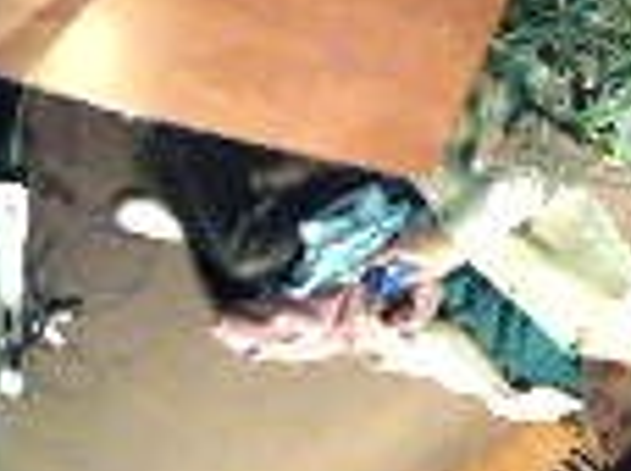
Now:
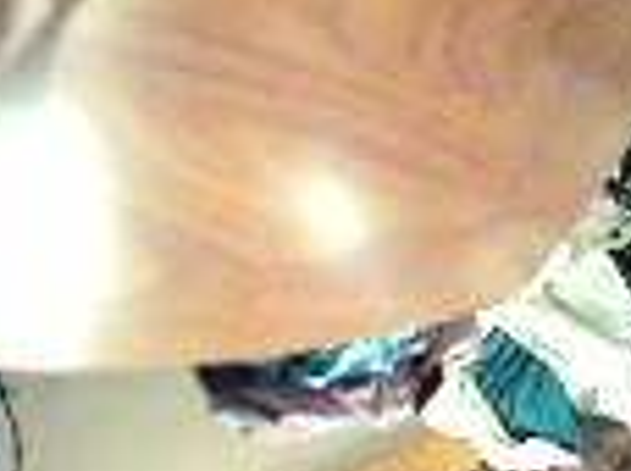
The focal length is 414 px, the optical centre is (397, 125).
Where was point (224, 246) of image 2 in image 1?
[153, 34]
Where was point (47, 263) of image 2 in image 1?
[83, 29]
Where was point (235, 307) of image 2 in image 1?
[162, 76]
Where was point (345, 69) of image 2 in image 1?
out of view
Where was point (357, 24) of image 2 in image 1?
out of view
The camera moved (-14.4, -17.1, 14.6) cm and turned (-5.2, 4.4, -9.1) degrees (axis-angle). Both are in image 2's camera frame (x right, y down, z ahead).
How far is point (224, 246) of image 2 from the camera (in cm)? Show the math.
Same point in image 1: (153, 34)
Lens distortion: too large to triangulate
Estimated depth ≈ 13.0 cm
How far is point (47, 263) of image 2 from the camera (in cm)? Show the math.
Same point in image 1: (83, 29)
Lens distortion: too large to triangulate
Estimated depth ≈ 9.0 cm
